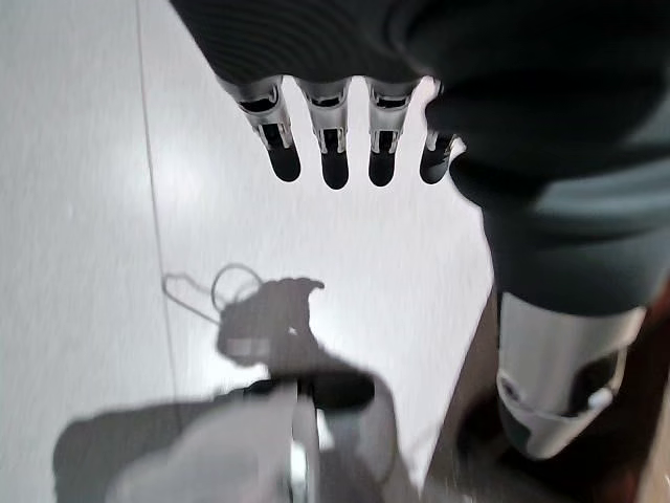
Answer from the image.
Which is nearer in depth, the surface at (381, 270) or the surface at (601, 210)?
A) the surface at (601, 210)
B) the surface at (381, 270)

A) the surface at (601, 210)

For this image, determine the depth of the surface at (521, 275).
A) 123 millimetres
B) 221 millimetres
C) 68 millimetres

C) 68 millimetres

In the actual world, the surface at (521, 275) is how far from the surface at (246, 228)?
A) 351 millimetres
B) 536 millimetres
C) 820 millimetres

B) 536 millimetres

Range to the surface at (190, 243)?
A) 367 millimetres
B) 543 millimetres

B) 543 millimetres

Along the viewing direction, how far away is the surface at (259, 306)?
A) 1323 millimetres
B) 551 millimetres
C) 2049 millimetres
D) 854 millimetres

B) 551 millimetres

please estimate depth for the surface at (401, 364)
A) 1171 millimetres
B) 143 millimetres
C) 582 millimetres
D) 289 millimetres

C) 582 millimetres

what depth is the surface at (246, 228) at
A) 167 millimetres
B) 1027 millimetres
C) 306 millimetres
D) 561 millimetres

D) 561 millimetres

